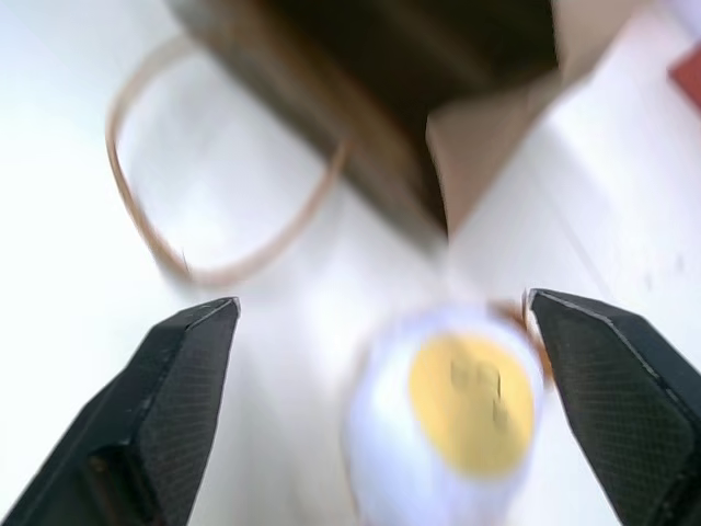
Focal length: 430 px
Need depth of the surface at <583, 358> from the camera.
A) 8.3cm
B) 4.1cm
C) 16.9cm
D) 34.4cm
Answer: A)
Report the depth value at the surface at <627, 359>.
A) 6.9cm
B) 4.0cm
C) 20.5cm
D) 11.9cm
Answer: A)
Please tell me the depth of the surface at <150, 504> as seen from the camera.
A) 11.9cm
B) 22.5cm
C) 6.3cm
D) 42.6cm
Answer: C)
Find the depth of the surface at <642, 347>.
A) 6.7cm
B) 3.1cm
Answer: A)
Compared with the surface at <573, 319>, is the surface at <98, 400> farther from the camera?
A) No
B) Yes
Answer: A)
